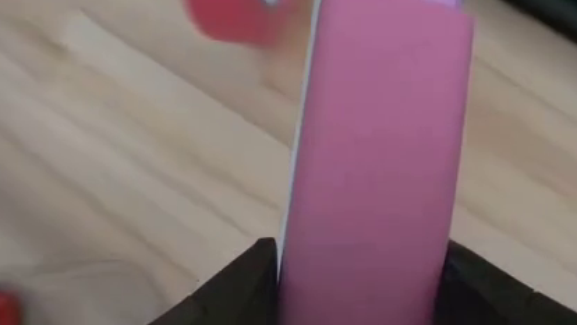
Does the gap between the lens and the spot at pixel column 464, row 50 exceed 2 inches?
Yes
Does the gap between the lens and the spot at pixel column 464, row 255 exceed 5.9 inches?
No
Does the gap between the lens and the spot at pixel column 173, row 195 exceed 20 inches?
No
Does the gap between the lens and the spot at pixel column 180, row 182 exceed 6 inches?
Yes
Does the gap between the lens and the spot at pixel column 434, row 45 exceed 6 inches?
No
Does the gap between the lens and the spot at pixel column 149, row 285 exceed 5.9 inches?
Yes
